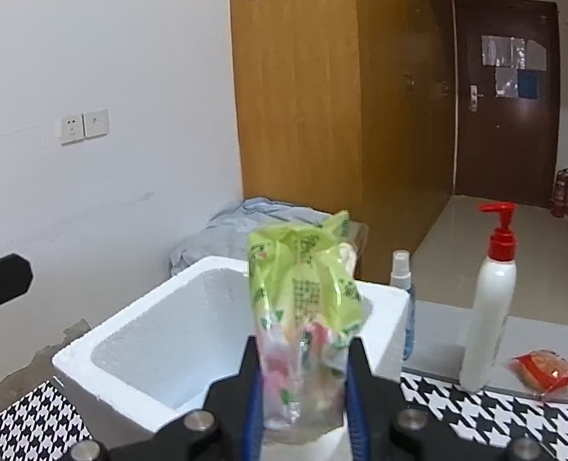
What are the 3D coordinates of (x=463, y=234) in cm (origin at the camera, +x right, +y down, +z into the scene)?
(135.5, 2.3, 267.6)

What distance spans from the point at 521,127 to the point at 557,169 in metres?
0.537

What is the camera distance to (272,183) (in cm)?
168.8

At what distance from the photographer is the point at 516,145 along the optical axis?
10.264 feet

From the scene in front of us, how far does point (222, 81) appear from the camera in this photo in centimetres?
155.2

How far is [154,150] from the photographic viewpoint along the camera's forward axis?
132.2cm

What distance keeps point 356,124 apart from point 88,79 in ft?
3.165

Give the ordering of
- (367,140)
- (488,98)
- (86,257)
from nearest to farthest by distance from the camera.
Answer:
1. (86,257)
2. (367,140)
3. (488,98)

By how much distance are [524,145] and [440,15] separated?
1.505 metres

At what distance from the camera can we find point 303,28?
53.43 inches

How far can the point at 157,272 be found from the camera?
55.55 inches

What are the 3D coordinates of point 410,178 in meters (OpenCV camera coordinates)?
(0.719, -0.301, 2.095)

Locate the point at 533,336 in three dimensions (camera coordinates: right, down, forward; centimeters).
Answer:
(32.9, 13.7, 41.2)

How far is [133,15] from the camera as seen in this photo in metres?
1.109

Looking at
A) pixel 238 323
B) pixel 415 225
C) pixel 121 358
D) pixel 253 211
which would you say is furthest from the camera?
pixel 415 225

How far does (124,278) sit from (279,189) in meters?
0.766

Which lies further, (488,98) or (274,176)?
(488,98)

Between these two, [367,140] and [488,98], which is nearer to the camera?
[367,140]

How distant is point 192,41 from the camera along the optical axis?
1.357 metres

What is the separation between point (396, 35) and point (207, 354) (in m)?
1.794

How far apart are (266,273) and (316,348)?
30 millimetres

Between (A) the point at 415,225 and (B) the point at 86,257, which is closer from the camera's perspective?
(B) the point at 86,257

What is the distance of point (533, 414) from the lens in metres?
0.295
